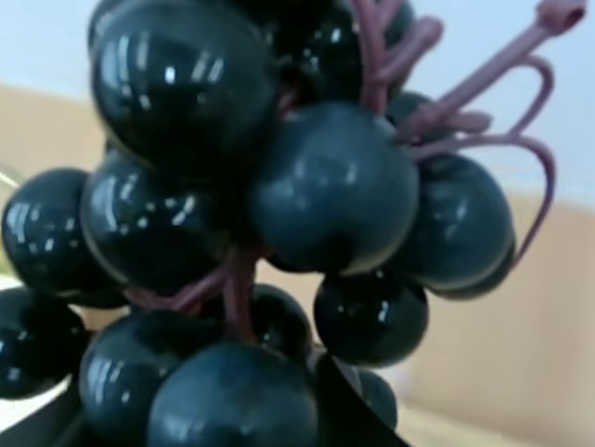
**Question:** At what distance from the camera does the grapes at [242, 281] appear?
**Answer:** 9.7cm

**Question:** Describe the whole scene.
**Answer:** A bunch of glossy, nearly black grapes on purplish stems fills most of the view. Behind it is a blurred background, pale bluish-white at the top and tan below. Bright reflections of light show on many of the grapes.

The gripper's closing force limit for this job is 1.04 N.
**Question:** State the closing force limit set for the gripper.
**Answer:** The closing force limit is 1.04 N.

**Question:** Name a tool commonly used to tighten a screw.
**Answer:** A screwdriver.

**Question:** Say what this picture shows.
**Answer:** It shows a close-up of a bunch of shiny, dark grapes with purplish stems.

